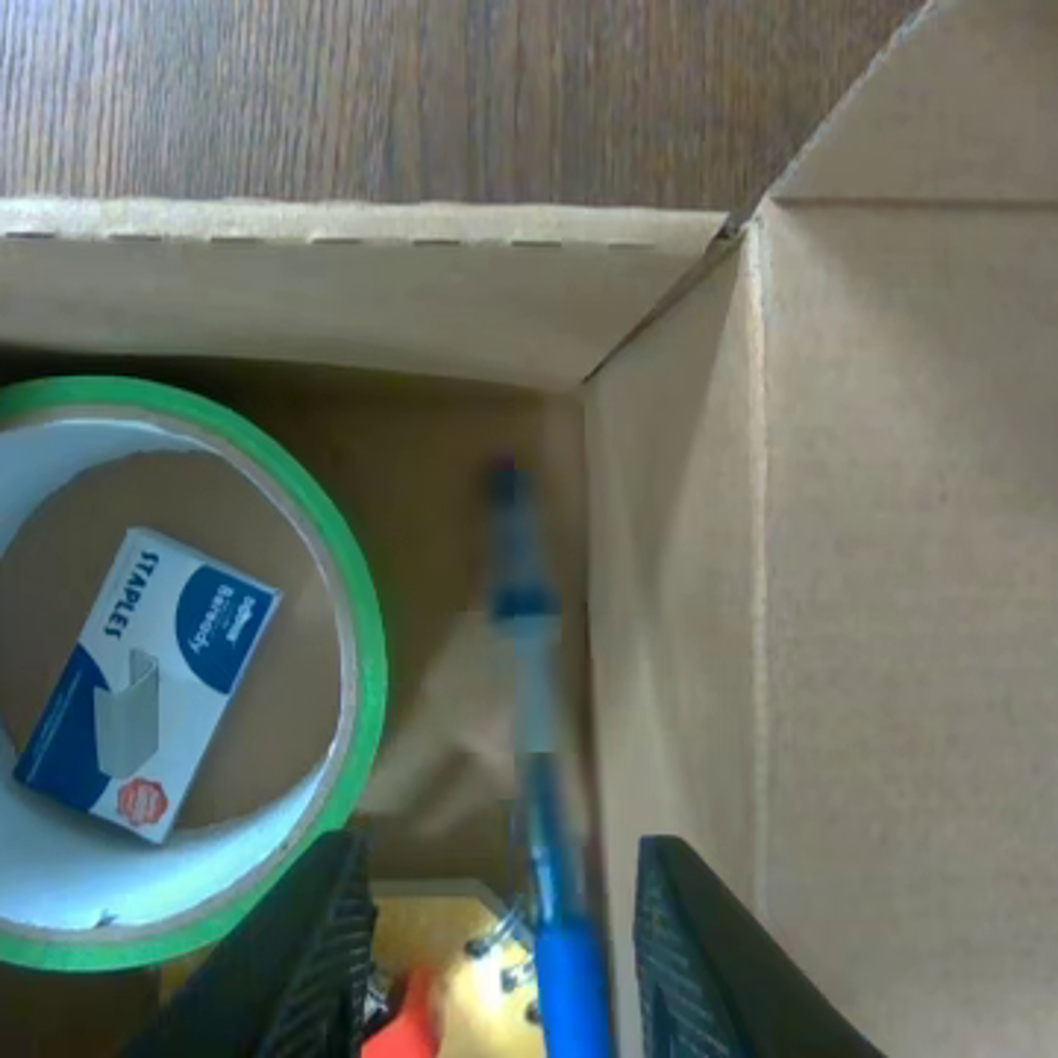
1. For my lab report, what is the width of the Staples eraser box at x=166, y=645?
about 3.0cm
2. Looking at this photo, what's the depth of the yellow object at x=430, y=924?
about 17.8cm
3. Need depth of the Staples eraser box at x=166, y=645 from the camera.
about 17.7cm
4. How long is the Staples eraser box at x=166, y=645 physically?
about 5.2cm
